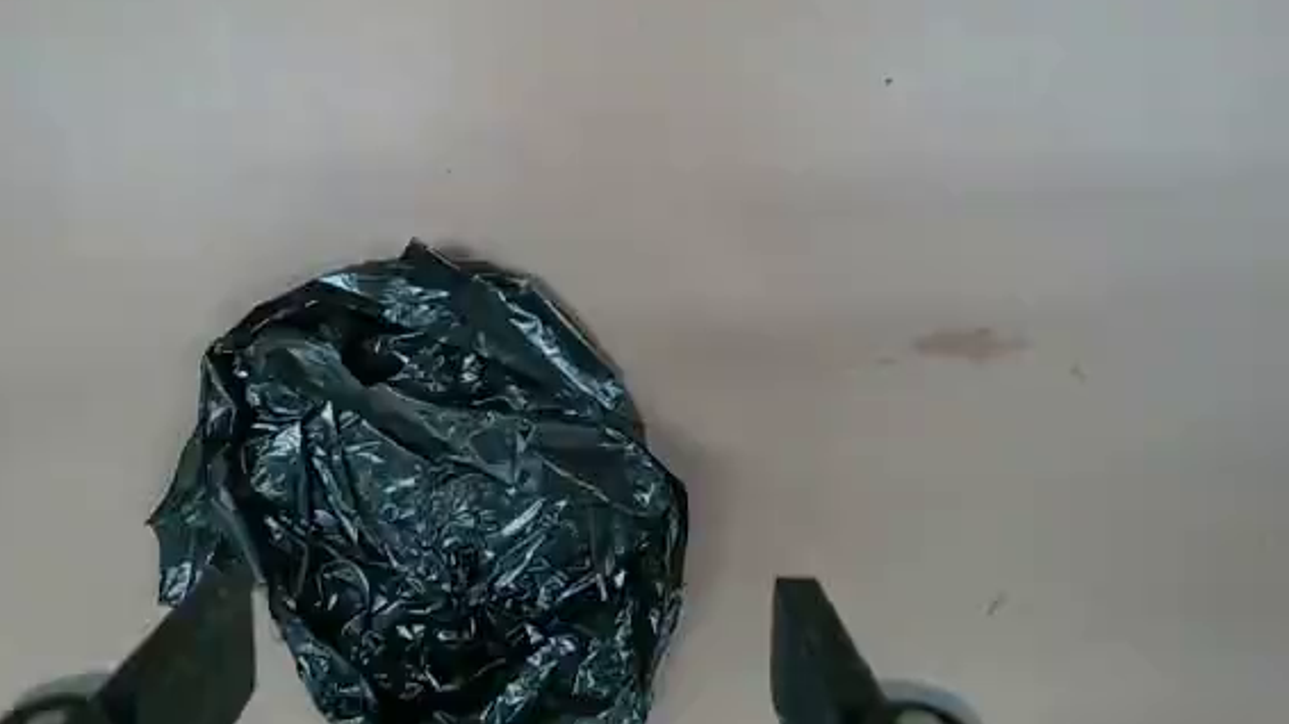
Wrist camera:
The estimated width of the black bag is 371 millimeters.
From the lens, the black bag is about 632 millimeters away.
